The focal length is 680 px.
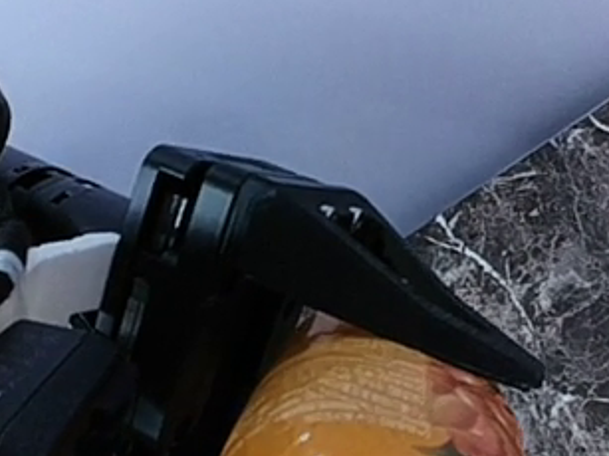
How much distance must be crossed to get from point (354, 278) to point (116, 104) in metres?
0.433

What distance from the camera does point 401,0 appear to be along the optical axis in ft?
1.708

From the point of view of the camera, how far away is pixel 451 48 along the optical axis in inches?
21.62

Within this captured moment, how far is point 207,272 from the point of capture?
0.146m

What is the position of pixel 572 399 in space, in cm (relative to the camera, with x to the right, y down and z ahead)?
(17.1, 10.7, 40.0)

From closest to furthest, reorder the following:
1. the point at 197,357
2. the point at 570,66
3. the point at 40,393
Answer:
the point at 40,393, the point at 197,357, the point at 570,66

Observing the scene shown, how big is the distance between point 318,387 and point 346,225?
0.153ft

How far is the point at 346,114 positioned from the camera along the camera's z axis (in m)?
0.567

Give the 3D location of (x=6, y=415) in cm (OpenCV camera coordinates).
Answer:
(-4.2, 2.5, 8.6)

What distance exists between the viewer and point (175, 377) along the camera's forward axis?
0.151 meters

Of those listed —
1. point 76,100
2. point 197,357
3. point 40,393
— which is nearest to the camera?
point 40,393

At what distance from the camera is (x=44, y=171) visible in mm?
199

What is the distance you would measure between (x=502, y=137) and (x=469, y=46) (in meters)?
0.098

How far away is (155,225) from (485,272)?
40.2 cm

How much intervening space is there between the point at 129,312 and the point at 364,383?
0.058 metres

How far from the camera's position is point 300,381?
0.423 feet

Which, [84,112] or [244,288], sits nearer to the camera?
[244,288]

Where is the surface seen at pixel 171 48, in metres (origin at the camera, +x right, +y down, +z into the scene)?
(-0.103, -0.140, 0.512)

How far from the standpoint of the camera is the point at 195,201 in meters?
0.151

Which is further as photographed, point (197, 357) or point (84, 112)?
point (84, 112)

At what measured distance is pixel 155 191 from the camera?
151 mm

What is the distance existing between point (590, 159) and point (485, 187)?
0.315 feet

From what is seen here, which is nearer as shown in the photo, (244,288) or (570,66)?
(244,288)
